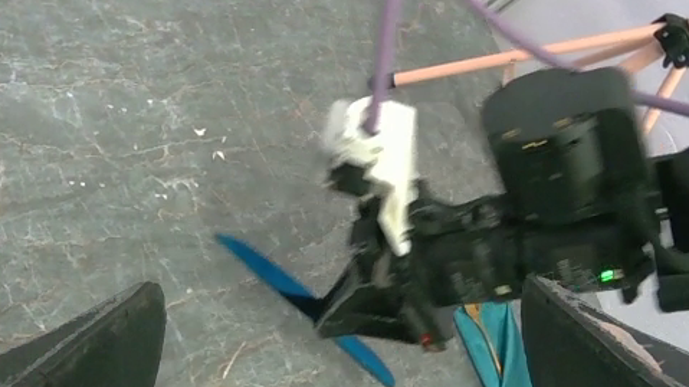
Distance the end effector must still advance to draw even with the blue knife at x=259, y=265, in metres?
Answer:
0.206 metres forward.
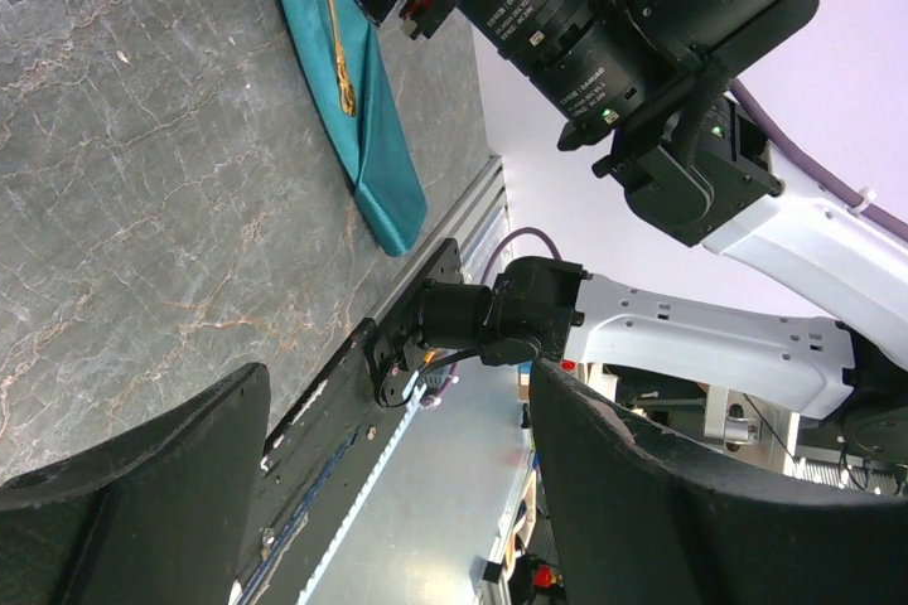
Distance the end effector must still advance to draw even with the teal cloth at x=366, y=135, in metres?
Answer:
0.263 metres forward.
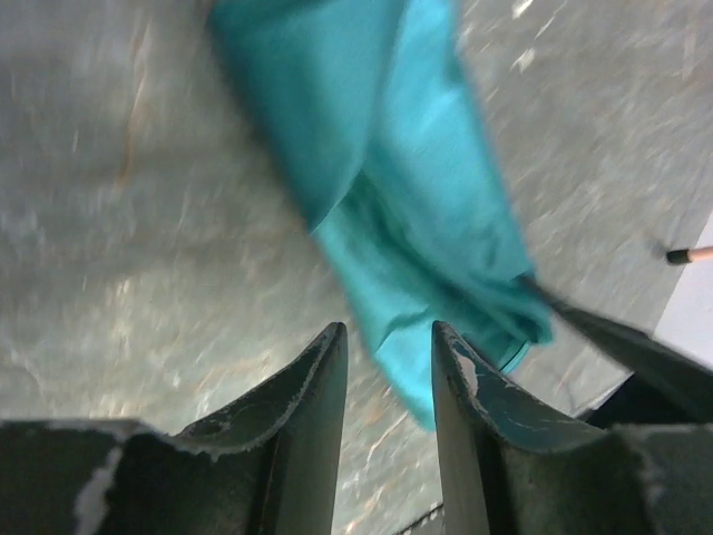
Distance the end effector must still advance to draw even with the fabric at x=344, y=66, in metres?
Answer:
0.056 metres forward.
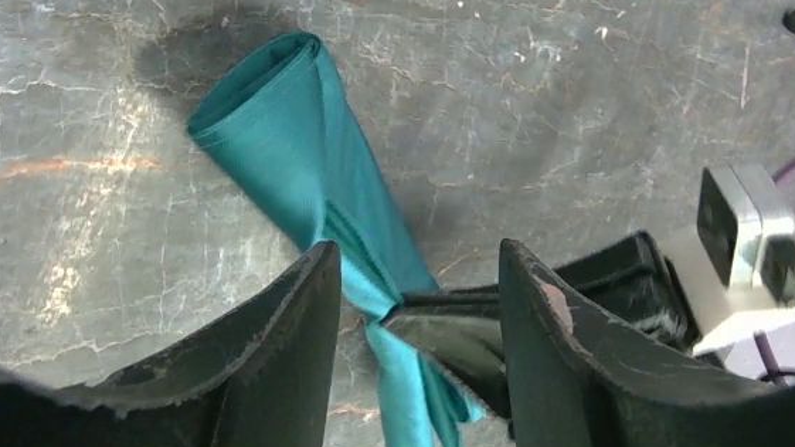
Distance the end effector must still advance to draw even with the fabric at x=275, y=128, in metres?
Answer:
0.074 metres forward.
